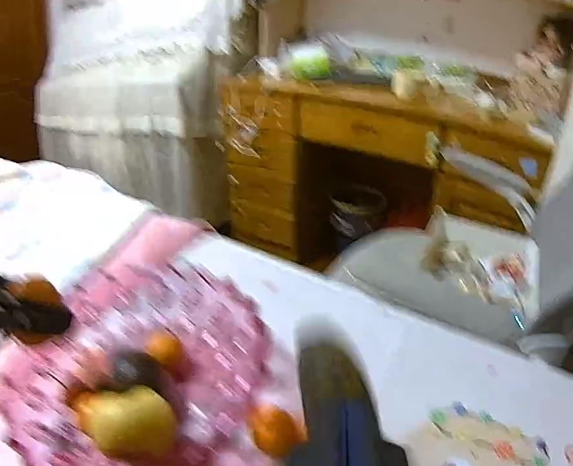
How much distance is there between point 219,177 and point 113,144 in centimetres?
56.6

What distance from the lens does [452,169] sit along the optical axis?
1.09 meters

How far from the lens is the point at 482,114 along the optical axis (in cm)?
109.1

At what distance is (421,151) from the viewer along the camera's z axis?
1.12m

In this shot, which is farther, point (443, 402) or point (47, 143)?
point (47, 143)

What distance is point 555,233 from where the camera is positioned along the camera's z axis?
0.61 meters

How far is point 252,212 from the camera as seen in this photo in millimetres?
1626

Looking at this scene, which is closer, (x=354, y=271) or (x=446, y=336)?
(x=446, y=336)

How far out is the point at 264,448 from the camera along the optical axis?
30.0cm

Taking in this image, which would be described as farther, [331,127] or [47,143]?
[47,143]

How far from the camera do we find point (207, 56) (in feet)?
4.78

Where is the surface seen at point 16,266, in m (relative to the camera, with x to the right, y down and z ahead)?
(-0.649, 0.046, 0.791)

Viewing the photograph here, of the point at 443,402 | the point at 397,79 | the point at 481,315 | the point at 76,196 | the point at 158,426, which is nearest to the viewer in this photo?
the point at 158,426

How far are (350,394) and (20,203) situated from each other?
4.304 feet

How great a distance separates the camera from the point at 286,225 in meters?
1.56

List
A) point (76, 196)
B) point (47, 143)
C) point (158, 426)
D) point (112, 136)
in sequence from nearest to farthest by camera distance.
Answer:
1. point (158, 426)
2. point (76, 196)
3. point (112, 136)
4. point (47, 143)

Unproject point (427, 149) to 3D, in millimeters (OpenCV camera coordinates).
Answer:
(404, -259, 1108)

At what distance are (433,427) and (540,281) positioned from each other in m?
0.40

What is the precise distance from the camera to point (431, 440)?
0.31 metres

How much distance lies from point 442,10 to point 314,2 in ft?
1.88

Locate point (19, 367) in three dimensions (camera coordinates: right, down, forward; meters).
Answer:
(-0.278, 0.118, 0.322)

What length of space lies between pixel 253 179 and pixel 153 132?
1.596ft

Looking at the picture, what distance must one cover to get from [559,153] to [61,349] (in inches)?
40.66
